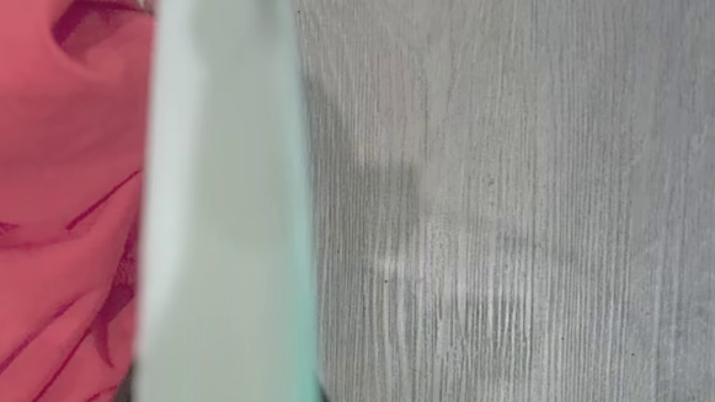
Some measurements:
From the look of it, point (612, 41) is 383 mm from the camera.
The Euclidean distance from point (499, 223) to point (68, 164) measures 289 mm.
The z-distance from the camera to point (19, 327) is 121 mm.
Looking through the camera, point (1, 328) is about 120 mm away.
The direct distance between point (1, 328) and point (19, 327) works out to 4 mm.
The estimated depth of point (68, 164) from the camera is 114 mm.
From the lens, point (535, 101) is about 377 mm away.
From the lens, point (691, 149) is about 381 mm away.
